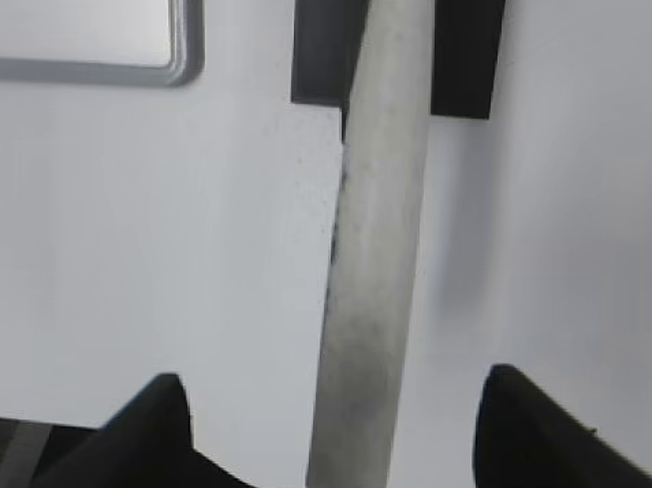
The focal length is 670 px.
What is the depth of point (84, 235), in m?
0.294
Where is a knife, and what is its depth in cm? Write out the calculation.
Pixel: (367, 297)
Opposite edges: (334, 233), (417, 243)
Span in the image = √((417 − 334)² + (243 − 233)²) = 84 px
Real span ≈ 1.8 cm
Depth = focal length × real span ÷ span in the image = 670 × 1.8 ÷ 84 = 14.4 cm
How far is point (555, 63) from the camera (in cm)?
25.7
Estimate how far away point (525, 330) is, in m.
0.292
